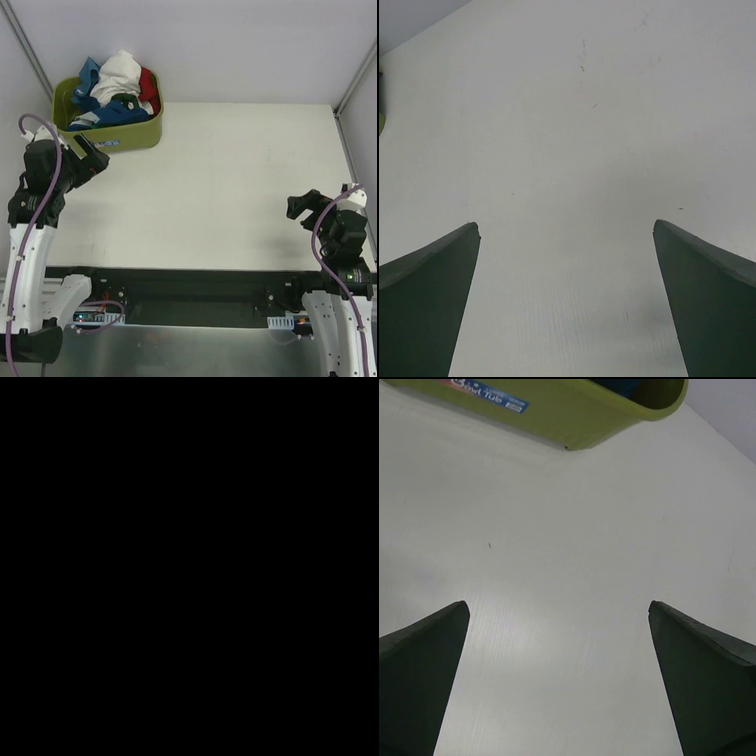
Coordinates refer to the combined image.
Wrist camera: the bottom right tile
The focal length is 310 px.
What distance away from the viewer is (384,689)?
0.261ft

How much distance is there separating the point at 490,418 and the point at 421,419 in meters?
0.09

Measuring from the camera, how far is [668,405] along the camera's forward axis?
0.36m

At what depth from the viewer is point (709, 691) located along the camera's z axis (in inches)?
3.59

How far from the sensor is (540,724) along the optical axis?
0.43 meters

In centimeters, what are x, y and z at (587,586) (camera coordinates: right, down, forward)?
(2.8, 3.0, 47.8)

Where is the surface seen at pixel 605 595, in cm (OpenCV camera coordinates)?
(5.7, 4.6, 49.4)

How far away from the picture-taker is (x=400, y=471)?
1.178 ft

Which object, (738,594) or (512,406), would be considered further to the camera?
(738,594)

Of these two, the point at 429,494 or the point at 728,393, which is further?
the point at 728,393

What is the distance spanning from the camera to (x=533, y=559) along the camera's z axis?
436 mm

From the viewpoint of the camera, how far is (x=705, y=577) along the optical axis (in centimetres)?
62.5

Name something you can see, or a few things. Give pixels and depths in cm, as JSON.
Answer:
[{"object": "small label", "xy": [484, 395], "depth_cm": 34.2}]

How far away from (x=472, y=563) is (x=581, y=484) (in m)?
0.21

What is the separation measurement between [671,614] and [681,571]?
0.49 metres

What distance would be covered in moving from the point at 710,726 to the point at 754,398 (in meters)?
0.70

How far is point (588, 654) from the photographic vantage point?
0.47 meters

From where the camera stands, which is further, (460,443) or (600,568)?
(600,568)
